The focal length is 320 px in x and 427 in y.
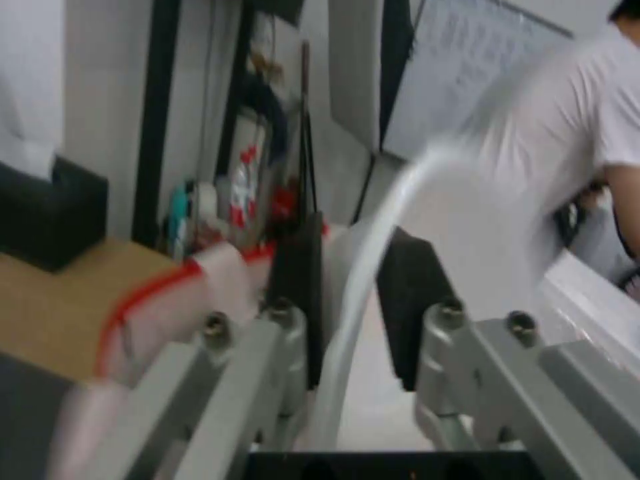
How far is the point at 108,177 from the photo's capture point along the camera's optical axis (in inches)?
28.91

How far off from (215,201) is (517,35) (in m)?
2.163

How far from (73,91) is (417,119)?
7.342 feet

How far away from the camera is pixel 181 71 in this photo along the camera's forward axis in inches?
34.55

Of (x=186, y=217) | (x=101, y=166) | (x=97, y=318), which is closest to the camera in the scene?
(x=97, y=318)

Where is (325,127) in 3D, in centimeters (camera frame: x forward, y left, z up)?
(269.6, -3.7, 69.3)

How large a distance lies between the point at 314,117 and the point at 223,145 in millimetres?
1546

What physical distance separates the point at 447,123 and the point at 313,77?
1.061m

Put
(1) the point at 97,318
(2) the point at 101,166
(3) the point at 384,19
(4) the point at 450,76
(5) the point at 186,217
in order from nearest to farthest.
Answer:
(1) the point at 97,318 → (2) the point at 101,166 → (5) the point at 186,217 → (3) the point at 384,19 → (4) the point at 450,76

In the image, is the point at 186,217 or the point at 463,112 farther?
the point at 463,112

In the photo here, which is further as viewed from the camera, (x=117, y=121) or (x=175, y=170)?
(x=175, y=170)

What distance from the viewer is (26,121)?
60.0cm

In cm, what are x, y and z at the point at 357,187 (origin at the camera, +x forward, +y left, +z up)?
(279.7, -31.3, 33.2)

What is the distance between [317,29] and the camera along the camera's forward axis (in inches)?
96.10

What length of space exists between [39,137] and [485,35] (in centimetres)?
243.9

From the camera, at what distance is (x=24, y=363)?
402mm

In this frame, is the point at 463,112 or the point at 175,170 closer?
the point at 175,170

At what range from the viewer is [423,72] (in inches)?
91.14

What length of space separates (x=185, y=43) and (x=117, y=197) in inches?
13.71

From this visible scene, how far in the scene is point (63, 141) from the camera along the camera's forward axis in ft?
1.997

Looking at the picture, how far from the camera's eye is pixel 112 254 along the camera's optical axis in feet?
1.998

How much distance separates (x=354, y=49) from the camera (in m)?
1.456

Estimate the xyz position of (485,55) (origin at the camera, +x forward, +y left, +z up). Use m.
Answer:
(2.215, -1.133, 0.945)
